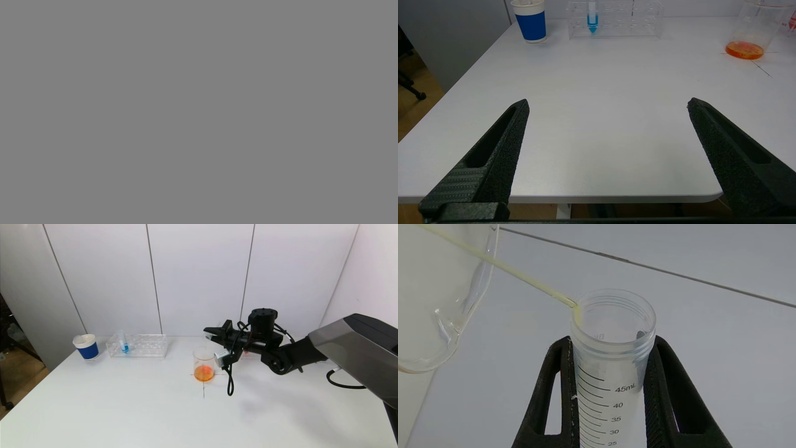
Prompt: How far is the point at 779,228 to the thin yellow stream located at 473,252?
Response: 46.4 centimeters

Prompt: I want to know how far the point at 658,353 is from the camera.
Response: 15.3 centimeters

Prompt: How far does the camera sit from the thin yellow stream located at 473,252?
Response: 37.0 centimeters

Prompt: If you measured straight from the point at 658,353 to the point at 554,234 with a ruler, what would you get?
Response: 32.7 centimeters

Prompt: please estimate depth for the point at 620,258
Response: 42.9 centimeters

